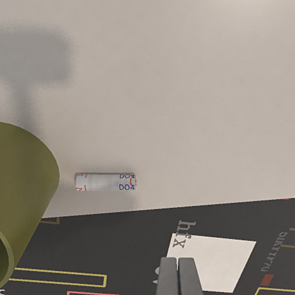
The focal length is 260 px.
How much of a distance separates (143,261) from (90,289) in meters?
0.08

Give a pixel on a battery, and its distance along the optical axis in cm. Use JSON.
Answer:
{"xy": [106, 183], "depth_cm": 22.1}

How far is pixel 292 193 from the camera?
24.1 cm

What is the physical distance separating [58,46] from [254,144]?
0.17 metres

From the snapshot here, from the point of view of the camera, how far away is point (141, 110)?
0.671 feet

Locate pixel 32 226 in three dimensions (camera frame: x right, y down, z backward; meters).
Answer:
(-0.079, 0.054, -0.183)

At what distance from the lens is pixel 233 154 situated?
0.22 meters

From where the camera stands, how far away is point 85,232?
268 millimetres

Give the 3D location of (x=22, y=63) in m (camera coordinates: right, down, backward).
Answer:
(-0.089, -0.060, -0.190)

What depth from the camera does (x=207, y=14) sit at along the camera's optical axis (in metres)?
0.17

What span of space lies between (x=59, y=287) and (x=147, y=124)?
23.1cm

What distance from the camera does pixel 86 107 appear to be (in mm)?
204

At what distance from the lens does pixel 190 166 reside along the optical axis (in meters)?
0.23

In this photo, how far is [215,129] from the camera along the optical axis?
21.1cm
